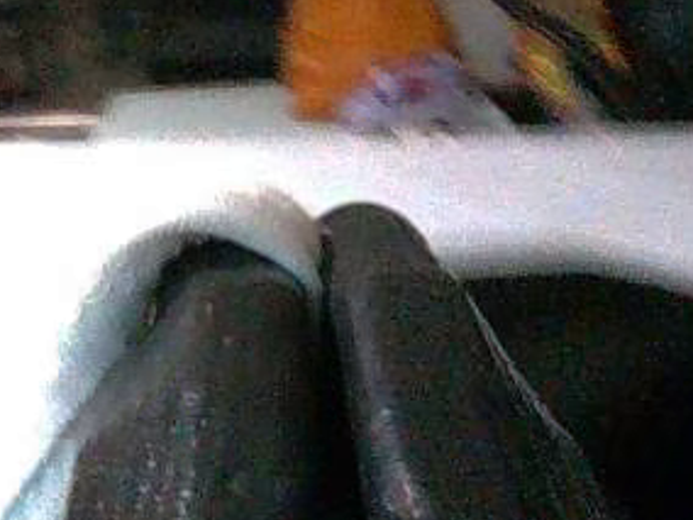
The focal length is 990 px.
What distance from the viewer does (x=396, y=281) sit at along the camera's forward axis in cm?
7.6

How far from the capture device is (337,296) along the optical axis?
77mm

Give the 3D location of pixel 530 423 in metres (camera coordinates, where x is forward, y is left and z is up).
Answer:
(0.067, -0.012, -0.010)

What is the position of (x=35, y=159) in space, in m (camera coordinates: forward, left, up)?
(0.779, 0.253, 0.081)

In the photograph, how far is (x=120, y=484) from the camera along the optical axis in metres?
0.059

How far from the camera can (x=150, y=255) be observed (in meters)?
0.077

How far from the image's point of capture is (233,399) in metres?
0.062

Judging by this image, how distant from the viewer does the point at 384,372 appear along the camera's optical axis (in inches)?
2.64

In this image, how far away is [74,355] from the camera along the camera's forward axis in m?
0.074

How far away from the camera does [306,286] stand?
77 millimetres

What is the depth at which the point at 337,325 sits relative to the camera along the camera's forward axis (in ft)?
0.245
